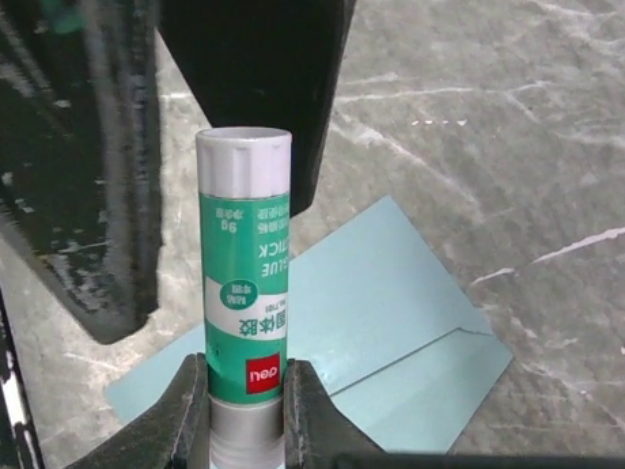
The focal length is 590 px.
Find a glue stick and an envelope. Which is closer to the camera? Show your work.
Glue stick: pixel (242, 152), depth ≈ 11.4 cm
Envelope: pixel (394, 339), depth ≈ 36.2 cm
Comparison: 11.4 < 36.2
Answer: glue stick
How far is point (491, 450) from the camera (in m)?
0.351
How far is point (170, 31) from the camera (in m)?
0.146
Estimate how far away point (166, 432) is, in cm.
9.4
